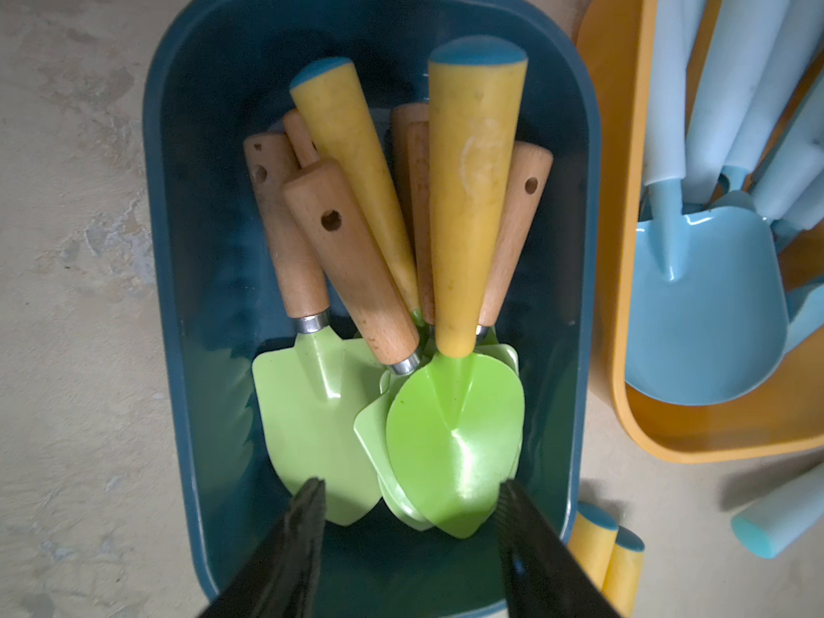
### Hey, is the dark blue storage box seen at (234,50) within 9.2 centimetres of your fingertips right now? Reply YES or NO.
NO

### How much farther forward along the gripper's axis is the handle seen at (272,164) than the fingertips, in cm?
9.6 centimetres

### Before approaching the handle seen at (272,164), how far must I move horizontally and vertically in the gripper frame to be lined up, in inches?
left by 2.5 inches; up by 2.7 inches

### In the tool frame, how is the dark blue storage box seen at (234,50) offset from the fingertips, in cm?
left by 6.6 centimetres; up by 10.7 centimetres; forward by 8.8 centimetres

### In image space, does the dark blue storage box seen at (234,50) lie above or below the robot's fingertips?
above

